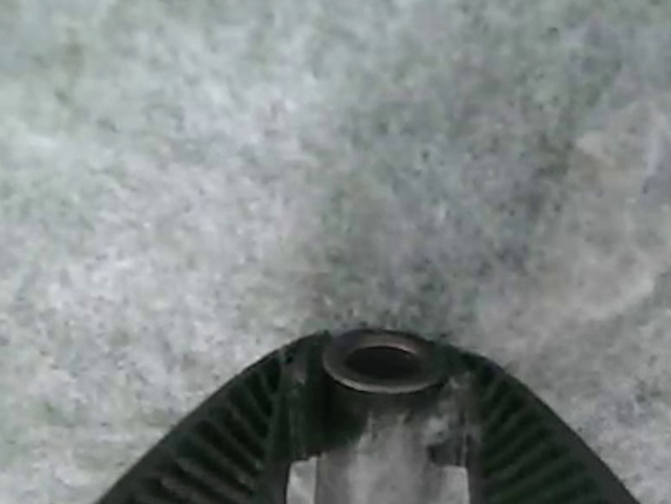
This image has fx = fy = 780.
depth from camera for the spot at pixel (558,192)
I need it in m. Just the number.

0.108

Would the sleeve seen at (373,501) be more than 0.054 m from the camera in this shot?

yes

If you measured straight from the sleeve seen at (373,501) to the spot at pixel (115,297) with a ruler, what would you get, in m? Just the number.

0.050

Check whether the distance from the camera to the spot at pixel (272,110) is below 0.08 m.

no

